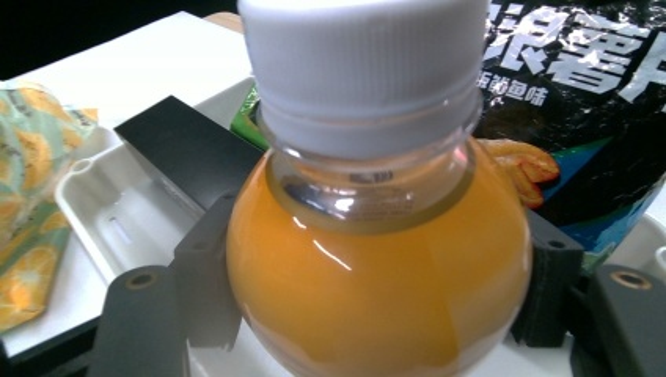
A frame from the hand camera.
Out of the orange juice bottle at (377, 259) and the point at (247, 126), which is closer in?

the orange juice bottle at (377, 259)

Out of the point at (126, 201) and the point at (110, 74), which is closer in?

the point at (126, 201)

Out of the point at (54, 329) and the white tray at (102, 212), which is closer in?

the point at (54, 329)

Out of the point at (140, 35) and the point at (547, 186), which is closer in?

the point at (547, 186)

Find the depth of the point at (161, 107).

approx. 10 in

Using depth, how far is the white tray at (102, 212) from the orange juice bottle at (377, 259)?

approx. 11 in

